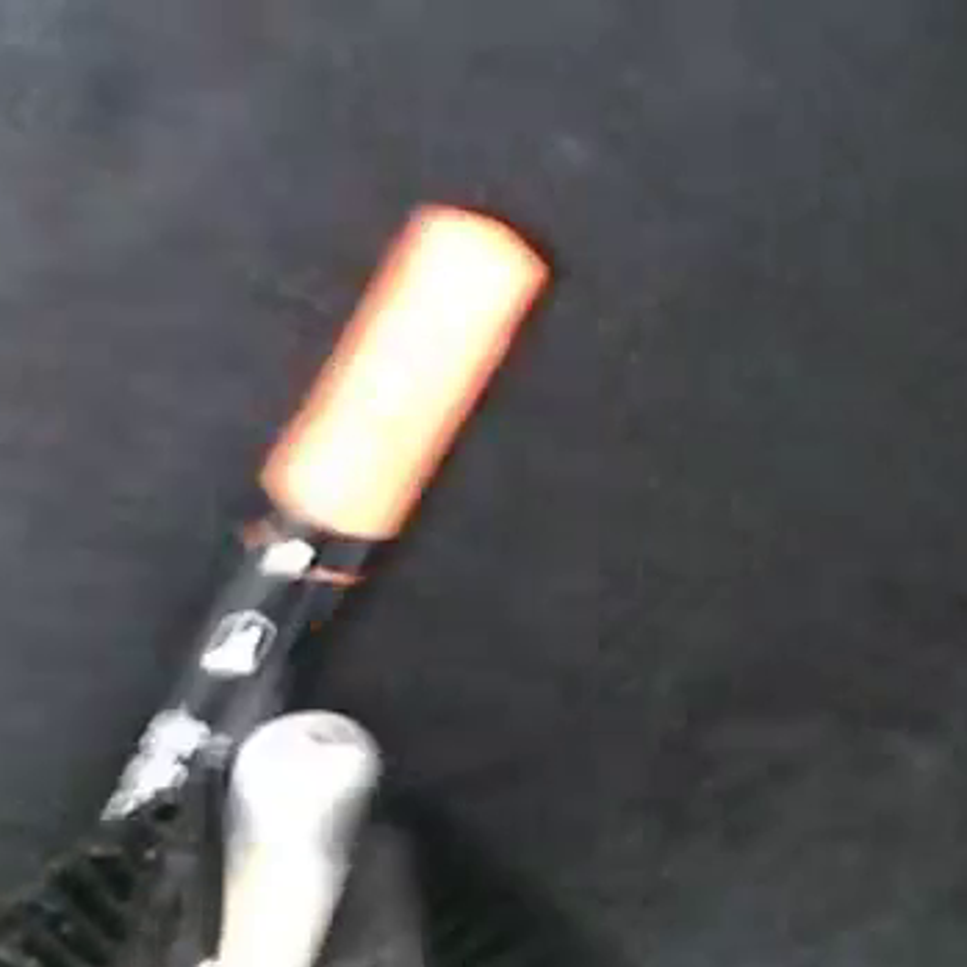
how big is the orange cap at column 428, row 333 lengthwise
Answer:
Roughly 2.8 centimetres.
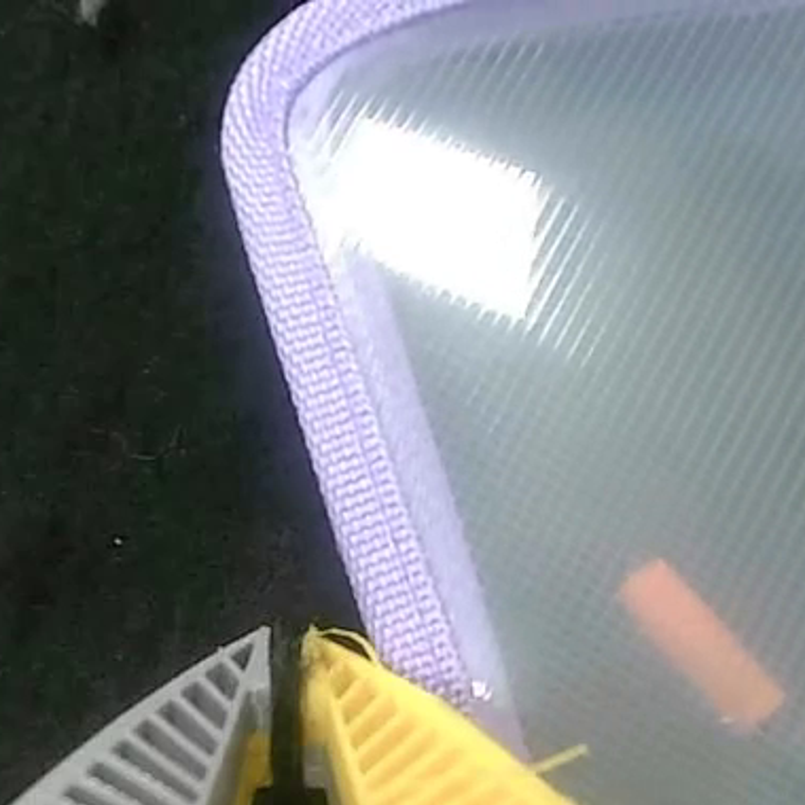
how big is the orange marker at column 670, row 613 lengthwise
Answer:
Roughly 2.9 centimetres.
